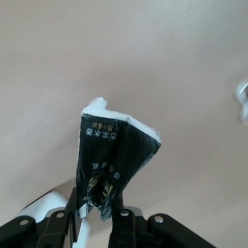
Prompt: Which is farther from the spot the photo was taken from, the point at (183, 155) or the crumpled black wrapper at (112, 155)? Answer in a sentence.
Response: The point at (183, 155) sits farther back.

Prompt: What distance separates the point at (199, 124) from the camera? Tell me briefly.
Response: 385 millimeters from the camera.

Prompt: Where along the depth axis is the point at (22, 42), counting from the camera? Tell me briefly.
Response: About 350 millimeters from the camera.

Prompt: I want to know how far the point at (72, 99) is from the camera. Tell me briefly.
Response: About 383 millimeters from the camera.

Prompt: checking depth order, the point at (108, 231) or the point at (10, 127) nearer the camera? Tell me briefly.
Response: The point at (10, 127).

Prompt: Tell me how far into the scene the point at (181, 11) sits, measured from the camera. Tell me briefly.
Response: 321 millimeters from the camera.

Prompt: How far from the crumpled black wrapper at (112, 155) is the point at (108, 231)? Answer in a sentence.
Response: The distance is about 459 millimeters.

